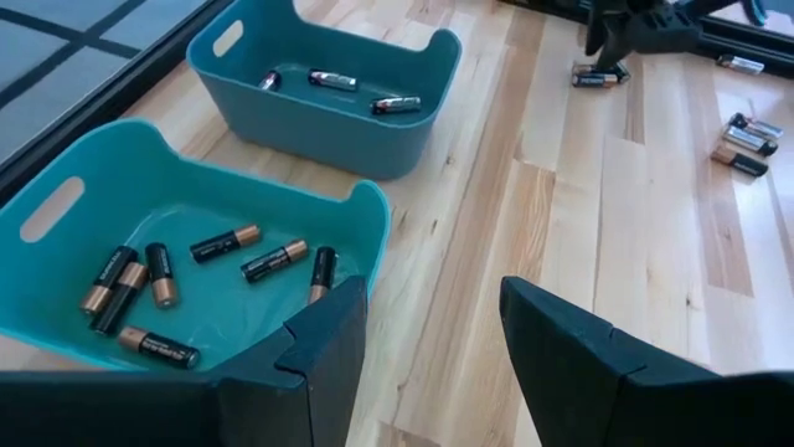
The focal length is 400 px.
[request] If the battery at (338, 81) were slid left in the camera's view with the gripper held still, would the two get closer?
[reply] no
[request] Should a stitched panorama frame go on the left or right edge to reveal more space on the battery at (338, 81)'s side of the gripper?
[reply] left
